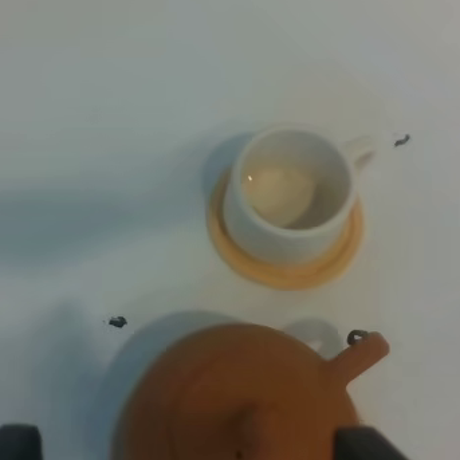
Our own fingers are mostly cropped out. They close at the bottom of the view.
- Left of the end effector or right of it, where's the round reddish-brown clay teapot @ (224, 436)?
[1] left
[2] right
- 2
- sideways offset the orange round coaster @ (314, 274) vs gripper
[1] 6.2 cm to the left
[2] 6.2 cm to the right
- 2
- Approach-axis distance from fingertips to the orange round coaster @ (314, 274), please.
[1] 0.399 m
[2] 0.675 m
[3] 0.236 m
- 3
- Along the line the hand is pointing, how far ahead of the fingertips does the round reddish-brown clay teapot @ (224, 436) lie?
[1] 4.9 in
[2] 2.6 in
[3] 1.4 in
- 1
